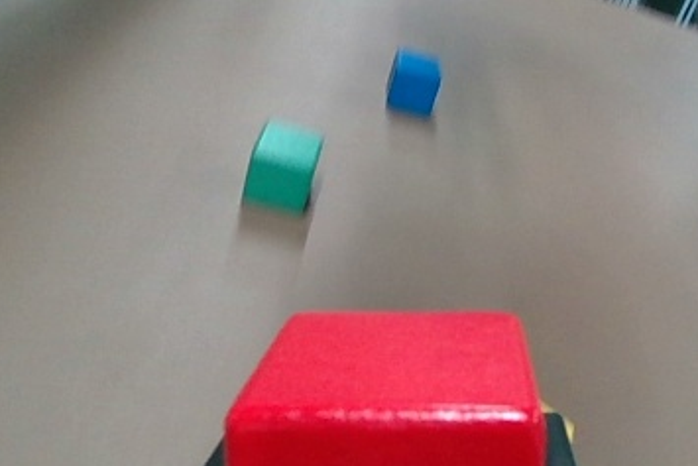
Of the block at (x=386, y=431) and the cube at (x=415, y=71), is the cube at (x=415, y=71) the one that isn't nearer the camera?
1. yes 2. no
1
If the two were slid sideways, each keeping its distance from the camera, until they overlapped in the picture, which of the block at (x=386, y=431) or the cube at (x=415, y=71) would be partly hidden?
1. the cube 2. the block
1
